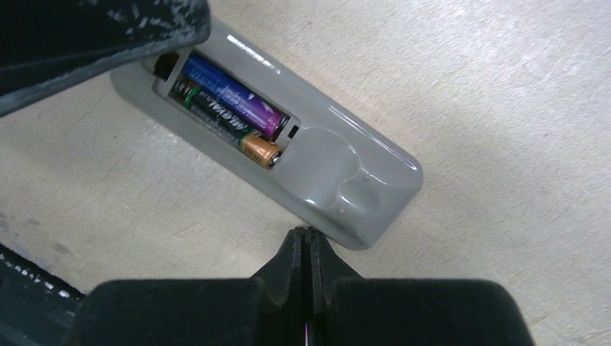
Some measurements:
quick q: the surface at <136, 162> under 190 mm from the cam? (Y/N)
=> Y
Range to the surface at <468, 236>?
=> 147 mm
i need the depth for the surface at <12, 172>
=> 160 mm
Guess how far the surface at <81, 256> is from the lens.
=> 169 mm
I'm trying to tell which is farther from the camera, the surface at <44, 220> or the surface at <565, 159>.
=> the surface at <44, 220>
At what distance from the camera does the surface at <184, 204> appear?
=> 156 mm
